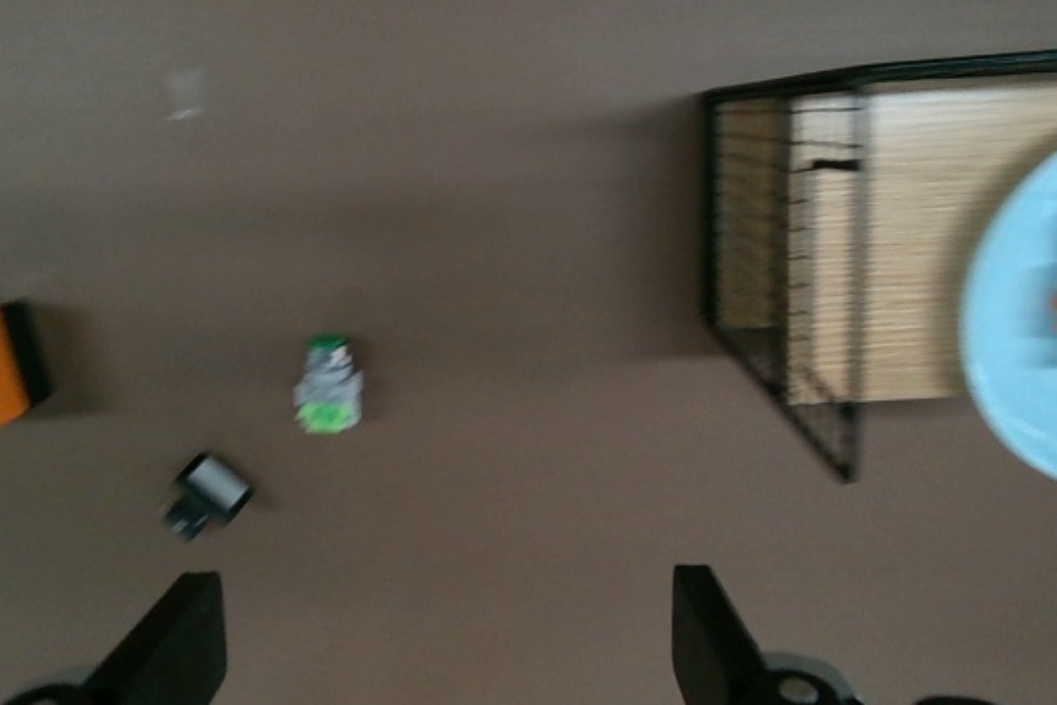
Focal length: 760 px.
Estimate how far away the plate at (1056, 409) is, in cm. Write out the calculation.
Actual size ≈ 14.7 cm
Edge pixels: (1041, 163), (1041, 470)
Apparent size = 470 − 163 = 307 px
Distance = focal length × actual size ÷ apparent size = 760 × 14.7 ÷ 307 = 36.4 cm
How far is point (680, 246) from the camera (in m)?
0.520
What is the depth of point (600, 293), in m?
0.530
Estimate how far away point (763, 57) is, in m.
0.488
